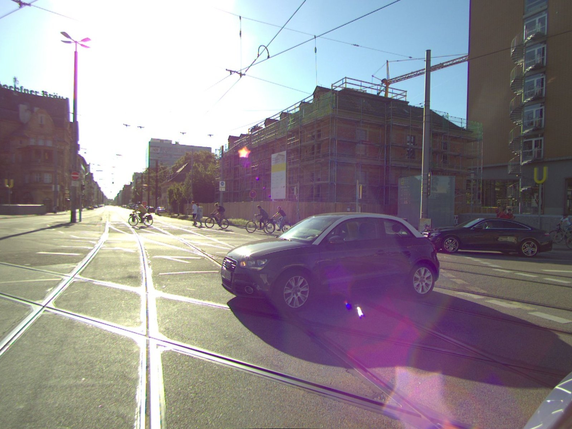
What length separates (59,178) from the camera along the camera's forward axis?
232 feet

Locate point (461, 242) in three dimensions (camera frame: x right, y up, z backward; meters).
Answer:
(6.71, -1.04, -13.69)

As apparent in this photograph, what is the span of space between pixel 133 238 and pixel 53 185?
5763 centimetres

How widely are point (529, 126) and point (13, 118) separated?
314 feet

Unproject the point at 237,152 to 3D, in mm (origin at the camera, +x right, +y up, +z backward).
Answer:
(-7959, 9875, -58605)

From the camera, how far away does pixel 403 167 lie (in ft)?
122

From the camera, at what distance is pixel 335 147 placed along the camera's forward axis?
34368 mm

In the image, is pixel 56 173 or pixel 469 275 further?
pixel 56 173

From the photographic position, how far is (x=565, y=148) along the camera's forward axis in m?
41.1

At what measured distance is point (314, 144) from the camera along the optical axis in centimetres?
3783

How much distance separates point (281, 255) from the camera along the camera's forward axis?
514 centimetres

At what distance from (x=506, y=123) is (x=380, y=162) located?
23572 mm

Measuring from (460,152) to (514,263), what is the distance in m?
35.1

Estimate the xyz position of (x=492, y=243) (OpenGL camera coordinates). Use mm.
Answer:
(7830, -1040, -13539)

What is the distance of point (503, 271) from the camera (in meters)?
8.72

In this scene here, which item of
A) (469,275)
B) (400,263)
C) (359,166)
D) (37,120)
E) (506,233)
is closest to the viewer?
(400,263)

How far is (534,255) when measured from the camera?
13197mm

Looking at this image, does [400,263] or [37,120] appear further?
[37,120]

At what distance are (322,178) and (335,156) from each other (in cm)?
261

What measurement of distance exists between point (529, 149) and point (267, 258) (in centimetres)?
4745

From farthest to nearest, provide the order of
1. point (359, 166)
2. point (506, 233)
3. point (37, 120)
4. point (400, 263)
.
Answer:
point (37, 120)
point (359, 166)
point (506, 233)
point (400, 263)

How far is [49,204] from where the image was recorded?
69.4 metres

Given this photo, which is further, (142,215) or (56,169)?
(56,169)
